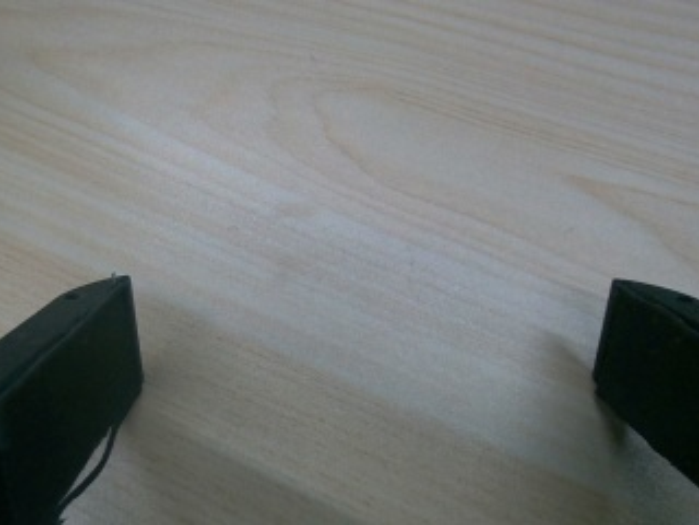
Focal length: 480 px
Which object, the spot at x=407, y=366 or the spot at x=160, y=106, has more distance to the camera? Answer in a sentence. Out of the spot at x=407, y=366 and the spot at x=160, y=106, the one further from the camera is the spot at x=160, y=106.
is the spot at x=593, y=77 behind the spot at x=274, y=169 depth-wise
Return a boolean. true
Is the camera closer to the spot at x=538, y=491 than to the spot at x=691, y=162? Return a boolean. true
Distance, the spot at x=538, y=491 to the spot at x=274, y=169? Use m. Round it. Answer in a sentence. Going straight from the spot at x=538, y=491 to the spot at x=274, y=169 covers 0.09 m.
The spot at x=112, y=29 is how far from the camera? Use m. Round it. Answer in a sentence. From the viewpoint of this photo, the spot at x=112, y=29 is 0.14 m away.
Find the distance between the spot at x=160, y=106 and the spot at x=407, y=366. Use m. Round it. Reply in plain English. Straight-line distance, the spot at x=160, y=106 to the spot at x=407, y=366: 0.10 m.
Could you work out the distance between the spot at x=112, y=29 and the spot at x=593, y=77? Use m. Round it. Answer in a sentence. Between the spot at x=112, y=29 and the spot at x=593, y=77, the distance is 0.15 m.
